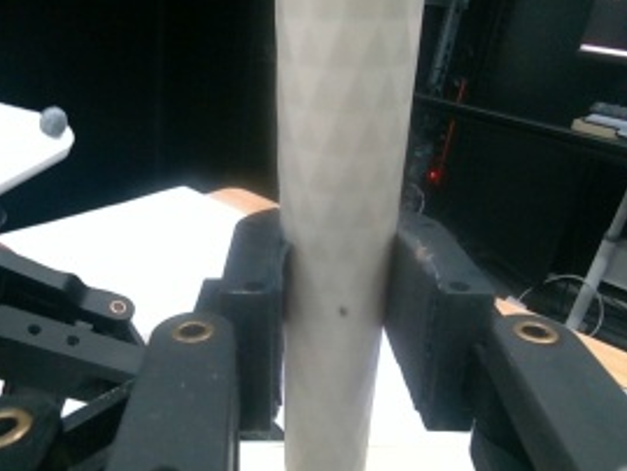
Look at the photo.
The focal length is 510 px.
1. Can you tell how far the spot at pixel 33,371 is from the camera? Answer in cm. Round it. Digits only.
14
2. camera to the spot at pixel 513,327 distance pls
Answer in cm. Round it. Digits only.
7
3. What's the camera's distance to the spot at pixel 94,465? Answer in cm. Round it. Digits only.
6
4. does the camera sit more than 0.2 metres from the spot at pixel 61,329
No.
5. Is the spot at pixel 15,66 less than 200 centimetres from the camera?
Yes.
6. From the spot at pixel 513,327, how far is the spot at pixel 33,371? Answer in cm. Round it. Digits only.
13
